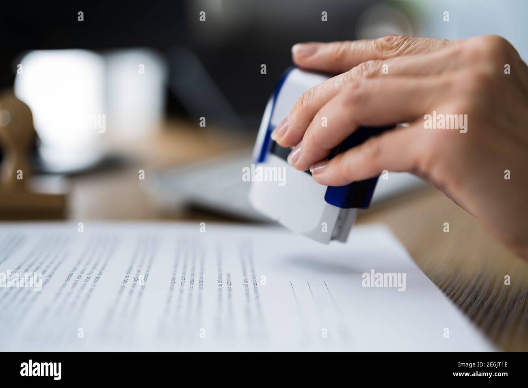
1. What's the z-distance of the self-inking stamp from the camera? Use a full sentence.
The camera sees the self-inking stamp at a depth of 35.3 cm.
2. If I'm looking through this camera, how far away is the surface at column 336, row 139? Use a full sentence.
The surface at column 336, row 139 is at a depth of 32.8 cm.
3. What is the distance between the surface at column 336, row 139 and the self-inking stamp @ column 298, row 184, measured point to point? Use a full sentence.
The vector from the surface at column 336, row 139 to the self-inking stamp @ column 298, row 184 has a length of 3.6 cm.
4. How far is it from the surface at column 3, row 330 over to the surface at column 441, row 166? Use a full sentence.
The surface at column 3, row 330 and the surface at column 441, row 166 sit about 19.2 cm from each other.
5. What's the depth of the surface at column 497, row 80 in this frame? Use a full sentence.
The surface at column 497, row 80 has a depth from the camera of 30.9 cm.
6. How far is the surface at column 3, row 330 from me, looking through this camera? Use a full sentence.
The distance from the camera to the surface at column 3, row 330 is 28.7 cm.
